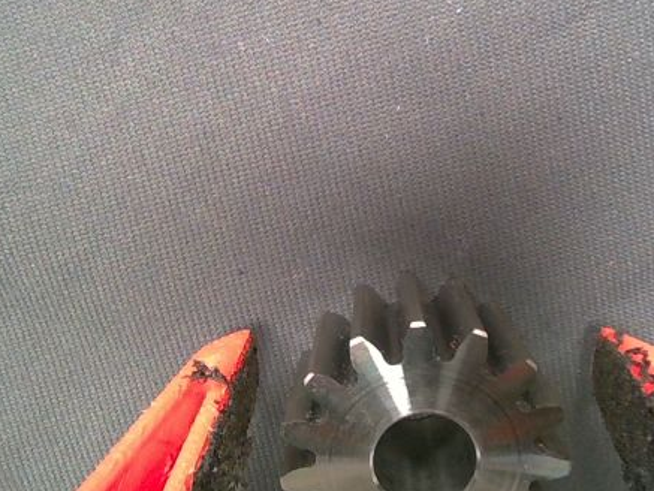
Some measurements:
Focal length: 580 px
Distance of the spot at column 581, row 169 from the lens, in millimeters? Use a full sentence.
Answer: Seen from the camera, the spot at column 581, row 169 lies at a depth of 96mm.
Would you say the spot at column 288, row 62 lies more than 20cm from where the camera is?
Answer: no
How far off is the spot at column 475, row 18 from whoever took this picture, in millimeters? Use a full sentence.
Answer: Looking through the camera, the spot at column 475, row 18 is about 91mm away.
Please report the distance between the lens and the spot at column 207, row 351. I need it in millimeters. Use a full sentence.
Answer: The camera sees the spot at column 207, row 351 at a depth of 86mm.
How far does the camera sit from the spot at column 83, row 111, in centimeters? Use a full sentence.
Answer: The estimated depth of the spot at column 83, row 111 from the camera is 10cm.
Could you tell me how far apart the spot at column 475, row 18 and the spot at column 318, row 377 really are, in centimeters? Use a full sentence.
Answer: distance from the spot at column 475, row 18 to the spot at column 318, row 377 is roughly 6cm
